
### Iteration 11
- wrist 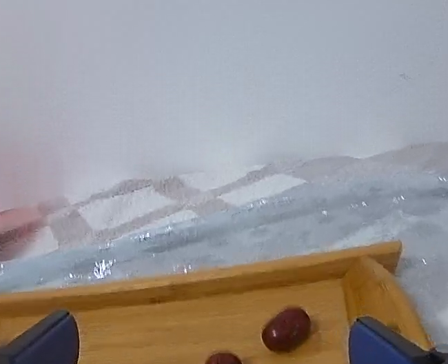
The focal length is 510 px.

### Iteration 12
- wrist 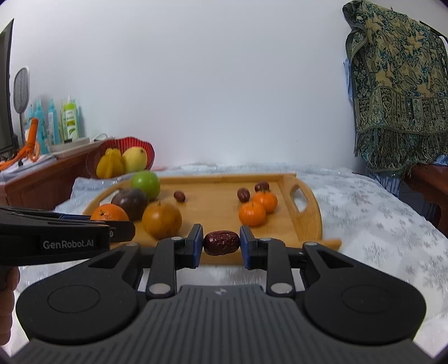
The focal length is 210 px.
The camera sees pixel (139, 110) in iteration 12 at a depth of 73.8 cm.
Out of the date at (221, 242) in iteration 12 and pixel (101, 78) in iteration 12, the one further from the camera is pixel (101, 78) in iteration 12.
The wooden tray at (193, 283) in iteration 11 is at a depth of 35.3 cm.
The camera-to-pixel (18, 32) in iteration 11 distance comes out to 60.3 cm.
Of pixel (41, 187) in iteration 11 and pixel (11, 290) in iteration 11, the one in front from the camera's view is pixel (11, 290) in iteration 11.
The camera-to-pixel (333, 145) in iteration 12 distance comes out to 69.0 cm.
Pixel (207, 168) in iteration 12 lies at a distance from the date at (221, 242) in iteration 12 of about 57.0 cm.
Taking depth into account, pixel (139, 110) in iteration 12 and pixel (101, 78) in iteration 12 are 25.7 cm apart.
